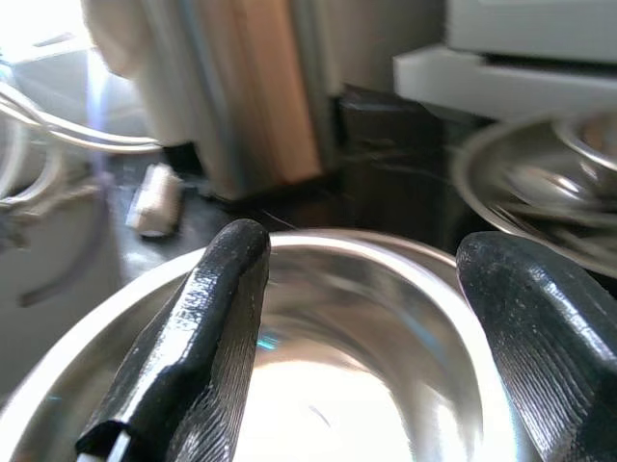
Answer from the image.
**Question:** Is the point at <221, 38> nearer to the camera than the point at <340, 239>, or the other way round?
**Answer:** Of the point at <340, 239> and the point at <221, 38>, the camera is closer to the point at <340, 239>.

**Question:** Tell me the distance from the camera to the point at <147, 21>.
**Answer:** The camera is separated from the point at <147, 21> by 29.9 centimetres.

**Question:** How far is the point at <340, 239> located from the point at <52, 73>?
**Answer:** The direct distance between the point at <340, 239> and the point at <52, 73> works out to 40.3 centimetres.

